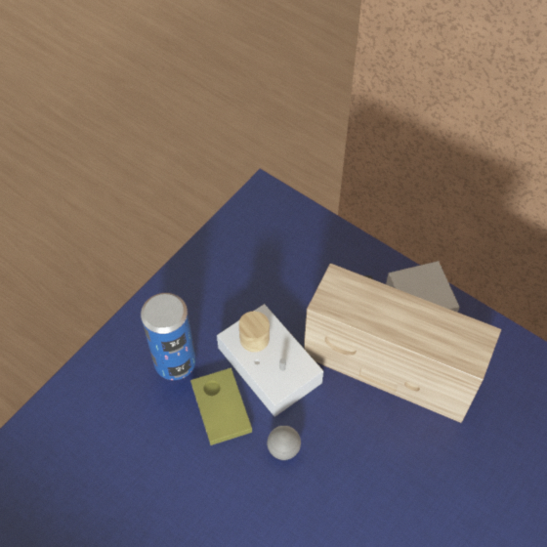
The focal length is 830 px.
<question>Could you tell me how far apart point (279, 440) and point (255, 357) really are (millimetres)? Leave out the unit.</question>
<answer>114</answer>
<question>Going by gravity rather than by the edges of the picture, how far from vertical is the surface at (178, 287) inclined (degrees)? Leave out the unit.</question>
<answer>90</answer>
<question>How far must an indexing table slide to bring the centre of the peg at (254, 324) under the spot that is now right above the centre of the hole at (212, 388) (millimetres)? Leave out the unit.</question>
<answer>78</answer>
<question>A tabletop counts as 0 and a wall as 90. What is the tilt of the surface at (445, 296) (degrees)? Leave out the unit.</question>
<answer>0</answer>
